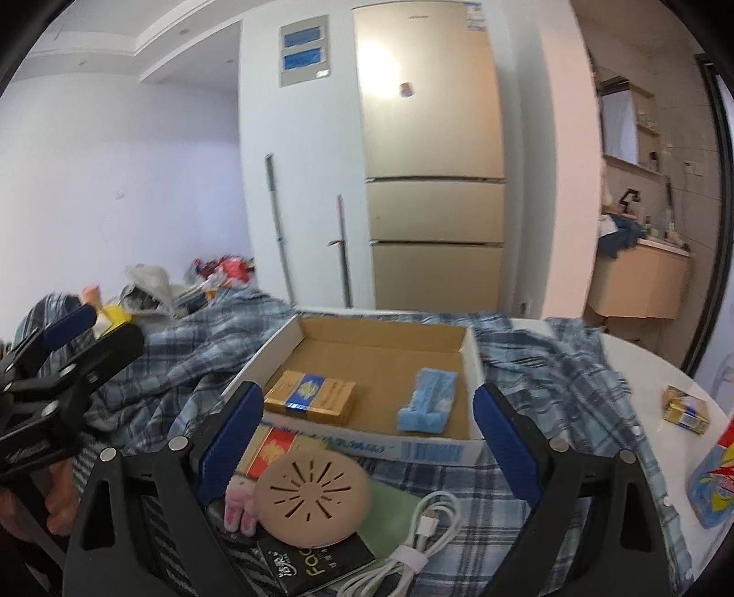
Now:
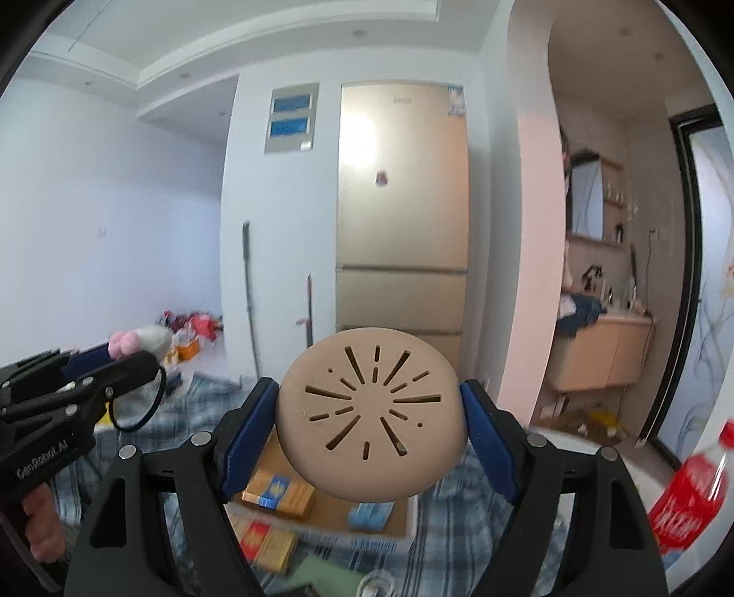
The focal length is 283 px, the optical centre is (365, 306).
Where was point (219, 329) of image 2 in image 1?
[251, 269]
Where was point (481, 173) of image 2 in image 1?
[509, 91]
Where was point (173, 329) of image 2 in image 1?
[204, 276]
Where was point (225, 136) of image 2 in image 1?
[236, 83]
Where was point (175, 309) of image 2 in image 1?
[205, 256]
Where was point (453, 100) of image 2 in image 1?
[471, 15]
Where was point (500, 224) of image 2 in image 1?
[533, 140]
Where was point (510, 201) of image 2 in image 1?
[542, 116]
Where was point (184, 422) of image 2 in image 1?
[205, 332]
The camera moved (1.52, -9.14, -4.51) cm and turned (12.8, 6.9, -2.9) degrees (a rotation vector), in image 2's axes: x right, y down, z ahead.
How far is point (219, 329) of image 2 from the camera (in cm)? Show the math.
In image 1: (251, 269)
Lens distortion: too large to triangulate
Depth ≈ 315.8 cm
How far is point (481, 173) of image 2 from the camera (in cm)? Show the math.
In image 1: (509, 91)
Lens distortion: too large to triangulate
Depth ≈ 143.2 cm
